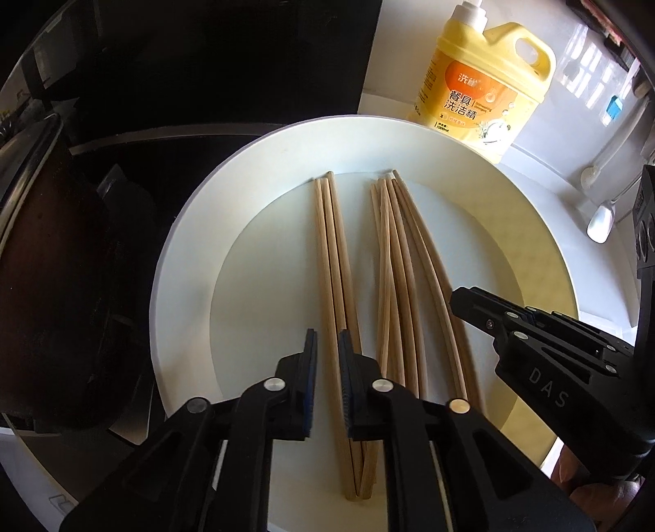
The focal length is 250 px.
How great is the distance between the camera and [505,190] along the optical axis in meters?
0.17

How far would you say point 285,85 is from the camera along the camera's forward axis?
212 mm

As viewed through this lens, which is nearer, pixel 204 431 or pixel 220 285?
pixel 204 431

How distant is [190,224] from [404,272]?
0.471ft

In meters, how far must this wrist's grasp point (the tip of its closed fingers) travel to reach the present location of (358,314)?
0.04

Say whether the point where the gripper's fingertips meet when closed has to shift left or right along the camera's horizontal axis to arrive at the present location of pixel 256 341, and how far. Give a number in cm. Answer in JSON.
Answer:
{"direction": "left", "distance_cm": 4.4}

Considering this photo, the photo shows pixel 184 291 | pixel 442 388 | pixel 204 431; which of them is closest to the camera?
pixel 204 431

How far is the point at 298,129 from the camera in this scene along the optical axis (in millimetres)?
155

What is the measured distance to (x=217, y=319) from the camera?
0.493 feet

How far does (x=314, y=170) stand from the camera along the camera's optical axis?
19.4cm

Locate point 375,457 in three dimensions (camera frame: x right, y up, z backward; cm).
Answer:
(2.9, -11.3, -12.2)

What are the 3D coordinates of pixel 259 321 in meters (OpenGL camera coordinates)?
(-0.043, -0.030, -0.154)

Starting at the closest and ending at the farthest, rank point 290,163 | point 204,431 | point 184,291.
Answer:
point 204,431
point 184,291
point 290,163

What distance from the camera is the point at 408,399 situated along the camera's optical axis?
6.9 cm

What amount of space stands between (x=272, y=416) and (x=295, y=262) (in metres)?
0.12

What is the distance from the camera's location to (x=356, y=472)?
0.12m

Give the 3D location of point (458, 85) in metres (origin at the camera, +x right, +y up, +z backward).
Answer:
(0.130, 0.187, -0.172)

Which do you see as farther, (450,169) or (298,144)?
(450,169)

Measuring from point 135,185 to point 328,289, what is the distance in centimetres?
19.6

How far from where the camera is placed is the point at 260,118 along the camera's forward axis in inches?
9.92

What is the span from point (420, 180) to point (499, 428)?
0.758ft

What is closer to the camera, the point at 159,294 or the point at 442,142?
the point at 159,294

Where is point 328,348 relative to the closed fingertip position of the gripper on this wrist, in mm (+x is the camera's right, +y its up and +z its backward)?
(1, -11, -19)

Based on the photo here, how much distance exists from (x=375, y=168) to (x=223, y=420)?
216 millimetres

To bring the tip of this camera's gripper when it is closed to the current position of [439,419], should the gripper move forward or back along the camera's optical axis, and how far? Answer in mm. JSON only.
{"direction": "back", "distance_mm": 66}

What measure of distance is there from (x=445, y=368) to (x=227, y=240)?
6.97 inches

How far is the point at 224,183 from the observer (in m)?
0.14
